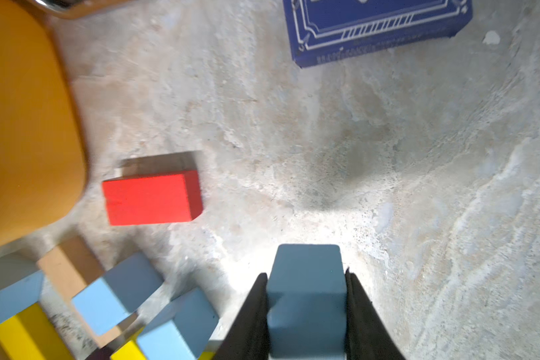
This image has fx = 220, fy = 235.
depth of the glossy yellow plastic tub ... 5.0 inches.
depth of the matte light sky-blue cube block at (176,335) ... 5.4 inches.
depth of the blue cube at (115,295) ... 5.5 inches.
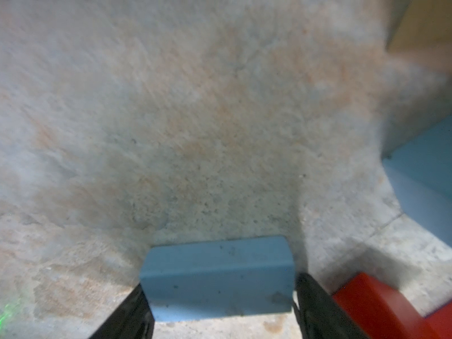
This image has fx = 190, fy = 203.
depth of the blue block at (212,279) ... 2.9 inches.
